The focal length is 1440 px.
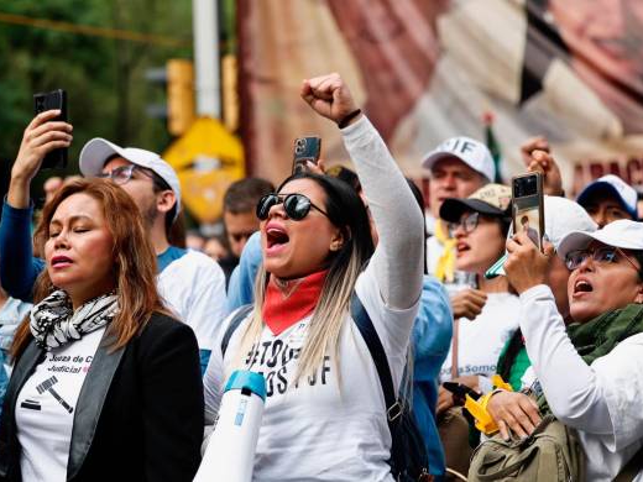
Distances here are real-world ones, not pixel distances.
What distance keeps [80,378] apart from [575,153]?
654cm

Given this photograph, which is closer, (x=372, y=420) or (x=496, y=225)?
(x=372, y=420)

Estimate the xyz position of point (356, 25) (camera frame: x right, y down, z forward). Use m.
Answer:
(0.30, -1.82, 12.16)

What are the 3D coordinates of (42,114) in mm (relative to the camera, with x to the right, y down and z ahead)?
(-1012, -460, 5220)

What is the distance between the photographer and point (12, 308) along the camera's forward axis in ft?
21.5

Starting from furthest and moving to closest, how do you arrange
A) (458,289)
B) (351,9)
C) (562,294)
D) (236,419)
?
(351,9) → (458,289) → (562,294) → (236,419)

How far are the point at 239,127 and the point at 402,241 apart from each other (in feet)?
28.6

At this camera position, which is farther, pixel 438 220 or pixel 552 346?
pixel 438 220

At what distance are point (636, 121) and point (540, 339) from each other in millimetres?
6024

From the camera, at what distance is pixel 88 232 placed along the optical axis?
16.0 ft

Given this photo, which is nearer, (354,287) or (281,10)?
(354,287)

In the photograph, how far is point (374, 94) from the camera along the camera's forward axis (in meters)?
11.8

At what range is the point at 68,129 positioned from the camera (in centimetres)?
522

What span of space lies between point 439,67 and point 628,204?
5.12 metres

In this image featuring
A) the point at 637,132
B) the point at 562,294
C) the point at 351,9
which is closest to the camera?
the point at 562,294

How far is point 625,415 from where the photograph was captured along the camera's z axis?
4441 mm

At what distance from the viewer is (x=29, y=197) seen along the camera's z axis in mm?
5336

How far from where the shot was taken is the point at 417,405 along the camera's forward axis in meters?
5.33

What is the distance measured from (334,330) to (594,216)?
8.11 feet

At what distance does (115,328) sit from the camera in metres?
4.63

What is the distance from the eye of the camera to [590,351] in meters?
4.79

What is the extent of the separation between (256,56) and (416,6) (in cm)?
182

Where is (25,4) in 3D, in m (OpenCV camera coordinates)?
(-7.37, -5.90, 35.81)
